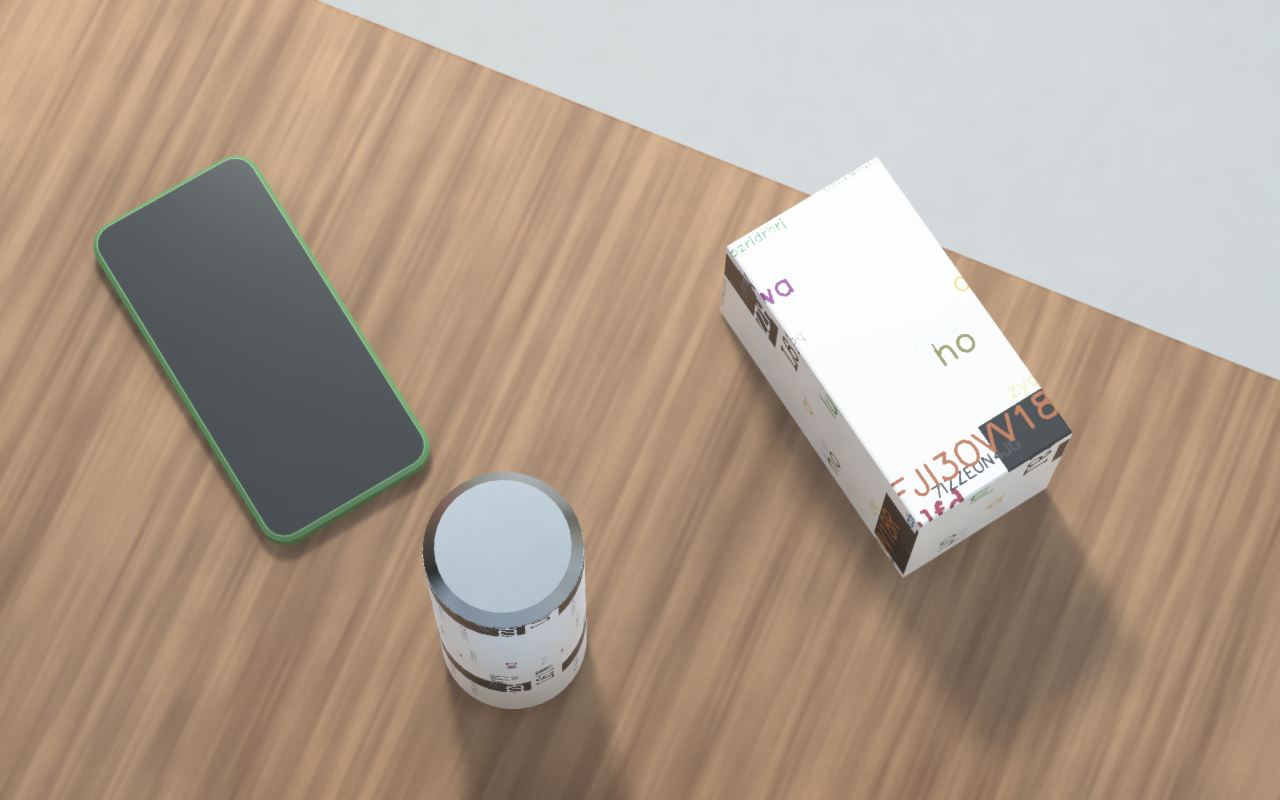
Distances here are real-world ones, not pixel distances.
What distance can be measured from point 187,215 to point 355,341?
0.271ft

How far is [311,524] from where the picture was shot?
3.779ft

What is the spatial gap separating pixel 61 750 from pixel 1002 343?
37.1 cm

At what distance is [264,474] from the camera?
1157 millimetres

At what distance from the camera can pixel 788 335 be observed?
1.110 m

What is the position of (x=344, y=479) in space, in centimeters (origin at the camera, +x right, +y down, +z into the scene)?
(-11.0, 3.0, 115.7)

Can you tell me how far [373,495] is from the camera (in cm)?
115.9

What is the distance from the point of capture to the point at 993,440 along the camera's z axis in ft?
3.603

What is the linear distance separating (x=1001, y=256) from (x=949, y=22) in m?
0.164

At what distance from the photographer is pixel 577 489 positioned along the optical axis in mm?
1165

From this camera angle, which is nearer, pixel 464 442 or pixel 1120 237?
pixel 464 442

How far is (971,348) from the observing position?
110.9cm

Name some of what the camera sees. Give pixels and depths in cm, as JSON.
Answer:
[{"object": "can", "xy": [508, 588], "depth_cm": 101.5}]

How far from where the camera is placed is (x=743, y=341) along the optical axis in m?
1.179

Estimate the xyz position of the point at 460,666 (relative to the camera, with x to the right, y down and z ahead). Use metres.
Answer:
(-0.063, 0.094, 1.098)

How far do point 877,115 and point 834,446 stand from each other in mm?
892

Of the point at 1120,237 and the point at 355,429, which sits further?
the point at 1120,237

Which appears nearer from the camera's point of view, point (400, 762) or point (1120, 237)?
point (400, 762)
